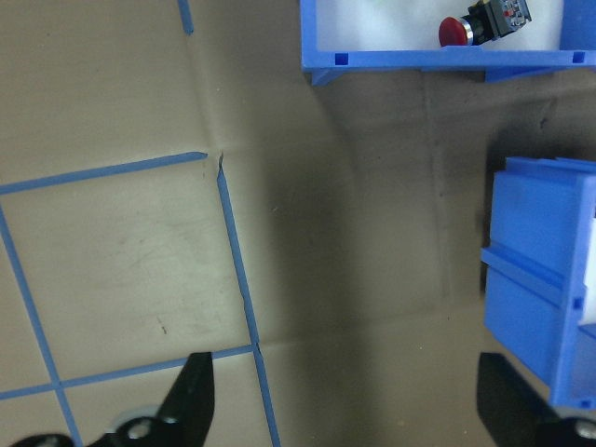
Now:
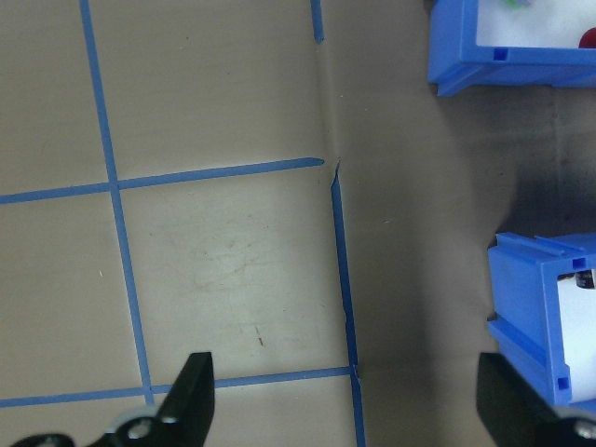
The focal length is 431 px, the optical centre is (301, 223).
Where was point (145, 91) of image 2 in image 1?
[10, 91]
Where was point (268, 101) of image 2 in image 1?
[143, 96]
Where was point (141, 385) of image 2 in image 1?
[49, 381]
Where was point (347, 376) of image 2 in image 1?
[251, 353]
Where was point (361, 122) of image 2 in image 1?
[241, 114]
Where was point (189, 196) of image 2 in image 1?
[73, 197]
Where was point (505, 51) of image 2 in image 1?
[346, 56]
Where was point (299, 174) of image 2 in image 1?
[183, 169]
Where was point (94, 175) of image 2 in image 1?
out of view
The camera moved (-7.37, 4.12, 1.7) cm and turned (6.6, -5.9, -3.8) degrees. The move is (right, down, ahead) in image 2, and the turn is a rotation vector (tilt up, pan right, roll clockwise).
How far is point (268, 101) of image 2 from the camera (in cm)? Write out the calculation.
Match in image 1: (143, 96)
Lens distortion: small
With the camera's turn undone = (143, 96) rotated by (-6.6, 5.9, 3.8) degrees = (202, 143)
Parallax in x = 202 - 268 = -66 px
Pixels from centre = 202 - 301 = -99 px
Depth = (focal length · move right - pixels from centre · move ahead) / parallax = (431 · (-7.37) - (-99) · 1.7) / (-66) = (-3176.47 - (-168.3)) / (-66) = -3008.17 / (-66) = 45.6 cm
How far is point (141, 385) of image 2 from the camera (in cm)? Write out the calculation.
Match in image 1: (49, 381)
Lens distortion: small
With the camera's turn undone = (49, 381) rotated by (-6.6, 5.9, 3.8) degrees = (84, 414)
Parallax in x = 84 - 141 = -57 px
Pixels from centre = 84 - 301 = -217 px
Depth = (focal length · move right - pixels from centre · move ahead) / parallax = (431 · (-7.37) - (-217) · 1.7) / (-57) = (-3176.47 - (-368.9)) / (-57) = -2807.57 / (-57) = 49.3 cm
